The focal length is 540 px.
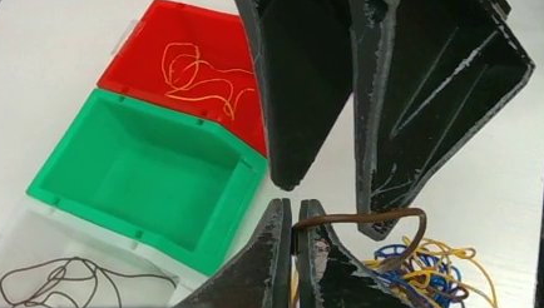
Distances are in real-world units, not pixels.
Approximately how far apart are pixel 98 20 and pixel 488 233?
1.723 feet

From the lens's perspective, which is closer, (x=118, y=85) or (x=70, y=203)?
(x=70, y=203)

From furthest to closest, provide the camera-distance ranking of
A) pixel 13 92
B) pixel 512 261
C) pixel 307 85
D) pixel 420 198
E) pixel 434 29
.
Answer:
pixel 13 92, pixel 420 198, pixel 512 261, pixel 307 85, pixel 434 29

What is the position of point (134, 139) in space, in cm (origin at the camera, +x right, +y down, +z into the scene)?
(-14.4, -1.6, 58.0)

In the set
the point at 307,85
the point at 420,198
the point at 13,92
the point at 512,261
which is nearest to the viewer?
the point at 307,85

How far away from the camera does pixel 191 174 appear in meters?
0.56

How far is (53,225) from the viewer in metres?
0.51

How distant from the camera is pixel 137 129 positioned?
558 mm

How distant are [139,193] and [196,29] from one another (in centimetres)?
18.2

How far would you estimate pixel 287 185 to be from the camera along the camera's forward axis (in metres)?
0.24

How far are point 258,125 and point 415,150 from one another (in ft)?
1.28

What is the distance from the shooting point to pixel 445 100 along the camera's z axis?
0.590ft

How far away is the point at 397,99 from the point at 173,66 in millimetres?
474

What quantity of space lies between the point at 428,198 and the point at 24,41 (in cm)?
53.8

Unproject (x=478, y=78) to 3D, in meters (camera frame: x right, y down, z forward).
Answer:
(0.070, -0.026, 0.180)

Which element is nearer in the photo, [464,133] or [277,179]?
[464,133]

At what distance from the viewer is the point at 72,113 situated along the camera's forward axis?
633 millimetres

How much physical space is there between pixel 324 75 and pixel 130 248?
279 millimetres

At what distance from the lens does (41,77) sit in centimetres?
66.8

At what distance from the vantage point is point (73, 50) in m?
0.68

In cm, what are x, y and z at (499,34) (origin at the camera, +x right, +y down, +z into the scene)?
(7.2, -3.8, 16.7)

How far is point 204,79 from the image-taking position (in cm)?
60.7

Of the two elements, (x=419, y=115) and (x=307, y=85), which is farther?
(x=307, y=85)
